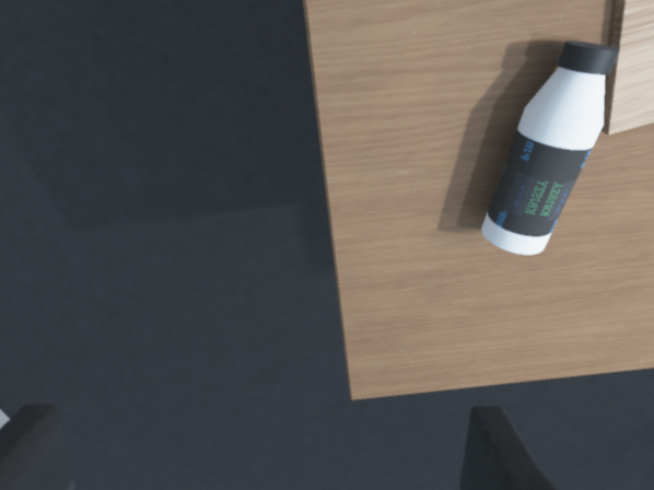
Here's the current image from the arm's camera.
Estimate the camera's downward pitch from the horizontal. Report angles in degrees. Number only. 55
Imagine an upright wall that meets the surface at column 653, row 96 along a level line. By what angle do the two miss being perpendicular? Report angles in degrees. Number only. 0
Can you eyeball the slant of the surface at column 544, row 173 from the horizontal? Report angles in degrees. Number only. 26
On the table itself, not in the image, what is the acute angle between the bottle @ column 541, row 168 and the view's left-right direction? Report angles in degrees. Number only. 85
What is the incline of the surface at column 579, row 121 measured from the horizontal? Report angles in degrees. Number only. 22
